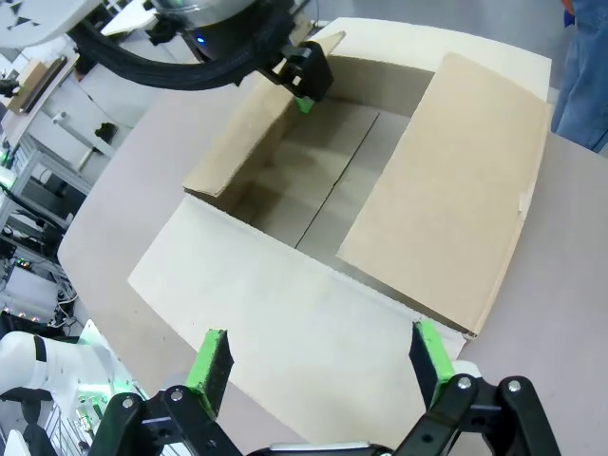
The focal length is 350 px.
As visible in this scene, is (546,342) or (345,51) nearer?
(546,342)

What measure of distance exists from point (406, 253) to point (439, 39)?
0.303m

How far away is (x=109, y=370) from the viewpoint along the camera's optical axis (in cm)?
51.5

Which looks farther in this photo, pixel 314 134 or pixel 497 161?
pixel 314 134

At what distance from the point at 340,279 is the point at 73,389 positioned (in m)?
0.487

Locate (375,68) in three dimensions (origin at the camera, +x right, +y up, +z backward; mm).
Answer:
(99, 218, -402)

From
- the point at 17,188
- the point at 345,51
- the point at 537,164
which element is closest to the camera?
the point at 537,164

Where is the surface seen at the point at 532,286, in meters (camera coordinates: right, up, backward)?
(0.229, -0.047, -0.284)

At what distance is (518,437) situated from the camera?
6.9cm

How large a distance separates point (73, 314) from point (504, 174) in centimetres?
178.5

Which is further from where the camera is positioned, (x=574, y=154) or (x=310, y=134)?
(x=310, y=134)

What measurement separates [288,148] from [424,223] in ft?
0.956

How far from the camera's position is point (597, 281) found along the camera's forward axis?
0.814ft

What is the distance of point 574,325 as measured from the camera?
0.814 ft

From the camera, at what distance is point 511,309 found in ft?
0.943

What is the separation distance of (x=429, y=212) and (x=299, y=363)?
0.164 meters

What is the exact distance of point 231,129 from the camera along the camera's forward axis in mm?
429

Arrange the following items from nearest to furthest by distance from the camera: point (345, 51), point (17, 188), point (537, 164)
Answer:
point (537, 164) → point (345, 51) → point (17, 188)

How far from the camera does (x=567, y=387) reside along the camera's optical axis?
0.753 ft

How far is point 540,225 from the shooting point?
0.985 feet

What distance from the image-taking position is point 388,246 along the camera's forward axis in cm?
27.4

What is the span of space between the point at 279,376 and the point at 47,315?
1.570 meters

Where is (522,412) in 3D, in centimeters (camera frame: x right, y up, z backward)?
(6.2, -4.8, -7.3)
